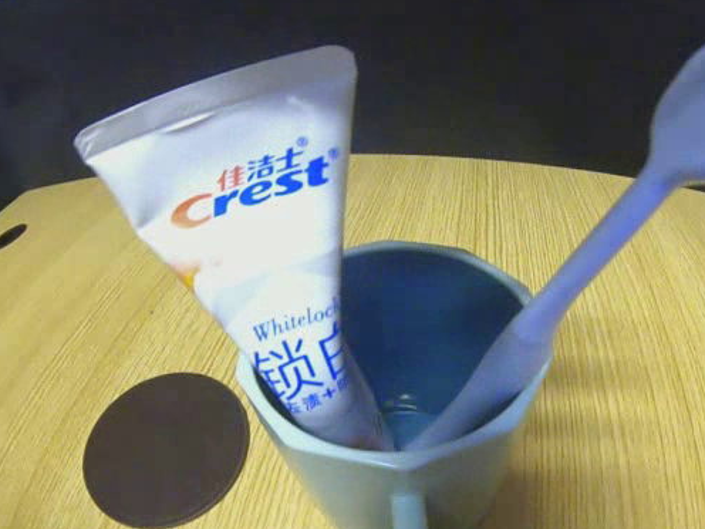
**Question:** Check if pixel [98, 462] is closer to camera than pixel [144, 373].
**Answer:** Yes.

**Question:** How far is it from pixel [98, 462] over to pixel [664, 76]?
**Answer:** Approx. 0.468 m.

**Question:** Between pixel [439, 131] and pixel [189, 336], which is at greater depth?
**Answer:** Pixel [439, 131].

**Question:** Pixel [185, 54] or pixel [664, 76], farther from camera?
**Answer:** Pixel [185, 54].

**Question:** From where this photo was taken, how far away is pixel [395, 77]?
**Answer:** Approx. 0.332 m.

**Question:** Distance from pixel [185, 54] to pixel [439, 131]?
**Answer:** Approx. 0.233 m.

